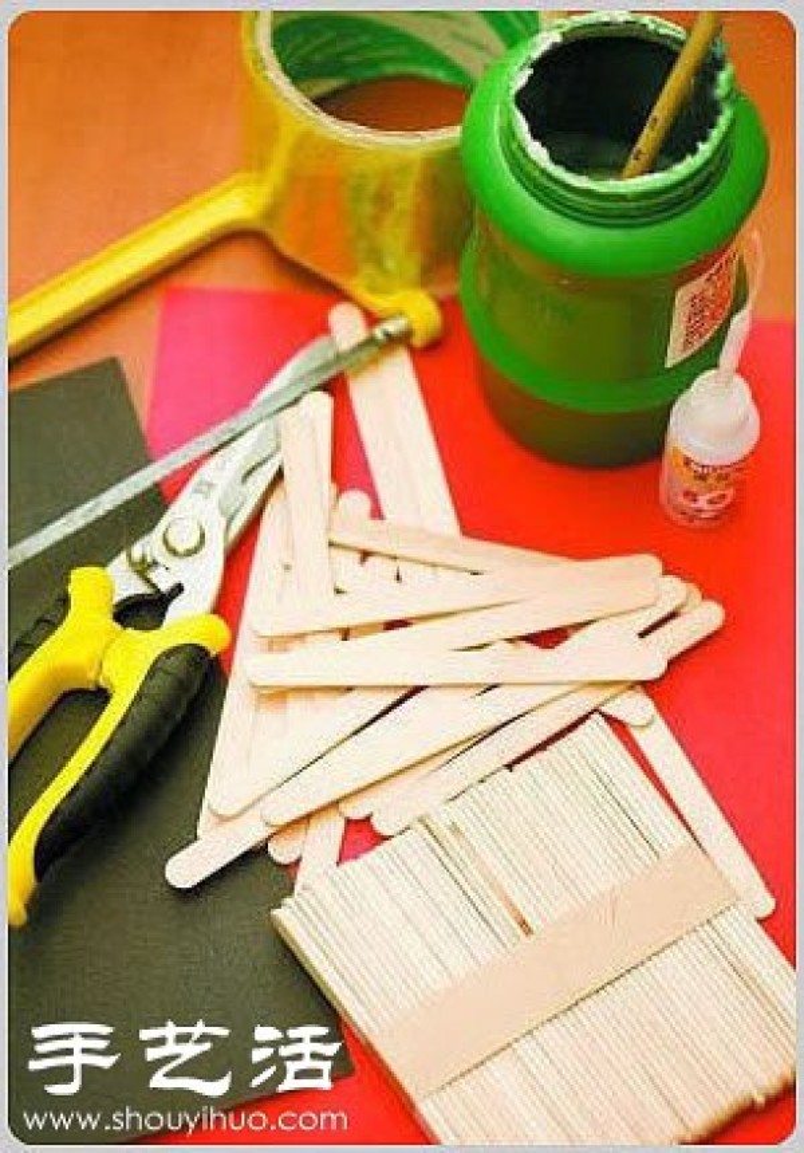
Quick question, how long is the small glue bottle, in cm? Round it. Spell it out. Seven centimetres.
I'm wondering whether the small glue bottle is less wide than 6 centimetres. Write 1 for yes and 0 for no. 1
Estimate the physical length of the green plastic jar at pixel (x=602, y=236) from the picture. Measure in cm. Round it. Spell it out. Thirteen centimetres.
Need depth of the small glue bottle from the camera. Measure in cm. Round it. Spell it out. Ninety centimetres.
